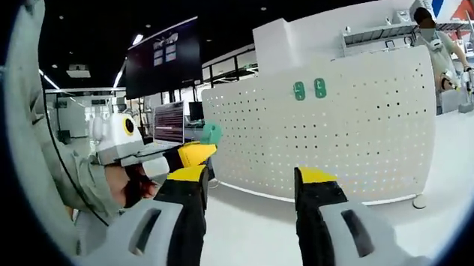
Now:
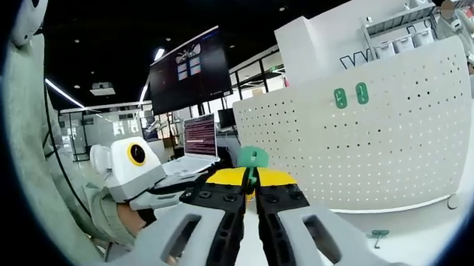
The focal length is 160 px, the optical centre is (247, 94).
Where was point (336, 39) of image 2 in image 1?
[313, 44]
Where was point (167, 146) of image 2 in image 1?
hidden
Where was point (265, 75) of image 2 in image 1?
[238, 72]
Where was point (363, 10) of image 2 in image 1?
[344, 20]
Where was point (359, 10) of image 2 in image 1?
[340, 20]
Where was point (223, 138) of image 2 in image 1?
[192, 130]
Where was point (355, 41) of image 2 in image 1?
[332, 48]
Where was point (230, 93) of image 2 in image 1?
[201, 82]
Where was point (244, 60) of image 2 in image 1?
[219, 55]
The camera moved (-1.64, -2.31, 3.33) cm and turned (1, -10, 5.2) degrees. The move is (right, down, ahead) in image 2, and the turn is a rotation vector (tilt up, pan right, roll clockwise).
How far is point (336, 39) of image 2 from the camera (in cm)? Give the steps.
In image 1: (313, 44)
Lens distortion: too large to triangulate
Estimated depth ≈ 239.7 cm
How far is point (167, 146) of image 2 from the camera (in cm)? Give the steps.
In image 1: hidden, so can't triangulate
Estimated depth ≈ 396.6 cm
